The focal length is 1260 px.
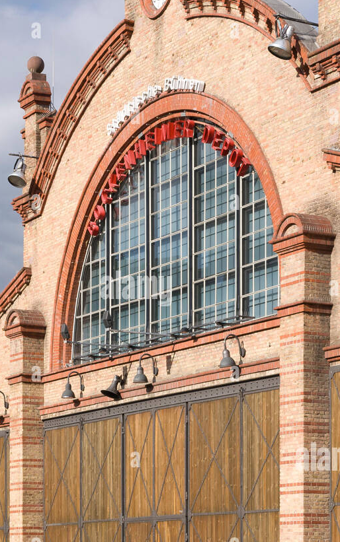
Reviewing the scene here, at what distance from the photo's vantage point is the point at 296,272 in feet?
79.2

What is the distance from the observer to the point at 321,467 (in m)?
23.7

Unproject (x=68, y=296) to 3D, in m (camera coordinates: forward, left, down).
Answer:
(34.16, 2.75, 0.68)

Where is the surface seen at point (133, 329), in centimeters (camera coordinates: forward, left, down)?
(3141, 90, 145)

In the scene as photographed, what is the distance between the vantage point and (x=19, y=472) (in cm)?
3378

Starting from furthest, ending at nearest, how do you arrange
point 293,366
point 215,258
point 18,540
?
point 18,540, point 215,258, point 293,366

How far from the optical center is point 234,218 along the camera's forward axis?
2777cm

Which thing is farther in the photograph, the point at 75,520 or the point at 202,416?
the point at 75,520

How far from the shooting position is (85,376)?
32.4 meters

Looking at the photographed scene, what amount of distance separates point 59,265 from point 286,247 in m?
11.4

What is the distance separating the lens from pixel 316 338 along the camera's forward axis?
24.0 meters

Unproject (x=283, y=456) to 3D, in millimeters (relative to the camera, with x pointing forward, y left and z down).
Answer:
(24042, -2162, 3540)

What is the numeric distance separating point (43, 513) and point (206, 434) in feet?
27.3

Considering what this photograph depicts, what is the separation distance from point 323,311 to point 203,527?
5934mm

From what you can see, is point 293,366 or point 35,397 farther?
point 35,397

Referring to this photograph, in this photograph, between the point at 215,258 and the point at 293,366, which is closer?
the point at 293,366

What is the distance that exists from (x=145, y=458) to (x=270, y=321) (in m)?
5.79

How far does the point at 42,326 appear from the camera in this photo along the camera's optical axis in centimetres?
3467

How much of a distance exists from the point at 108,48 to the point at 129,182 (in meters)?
3.64

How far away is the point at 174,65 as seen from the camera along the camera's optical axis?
98.7 feet

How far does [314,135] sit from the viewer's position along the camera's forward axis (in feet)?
82.4

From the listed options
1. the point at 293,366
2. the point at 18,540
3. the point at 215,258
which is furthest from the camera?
the point at 18,540

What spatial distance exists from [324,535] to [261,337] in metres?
4.33
